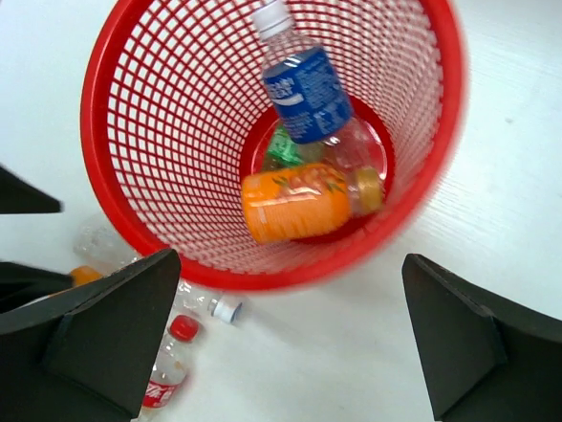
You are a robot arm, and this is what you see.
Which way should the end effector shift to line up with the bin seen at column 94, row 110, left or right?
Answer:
left
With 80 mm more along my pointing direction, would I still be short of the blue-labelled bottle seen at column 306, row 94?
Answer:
yes
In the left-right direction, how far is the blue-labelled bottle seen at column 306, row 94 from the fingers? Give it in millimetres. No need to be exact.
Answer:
right: 5 mm
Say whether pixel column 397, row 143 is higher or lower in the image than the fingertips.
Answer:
higher
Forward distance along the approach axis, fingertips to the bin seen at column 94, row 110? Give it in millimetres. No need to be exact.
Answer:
144 mm
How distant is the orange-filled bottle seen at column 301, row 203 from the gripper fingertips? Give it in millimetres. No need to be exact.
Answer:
174 mm
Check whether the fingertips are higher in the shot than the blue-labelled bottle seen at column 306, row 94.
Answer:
no
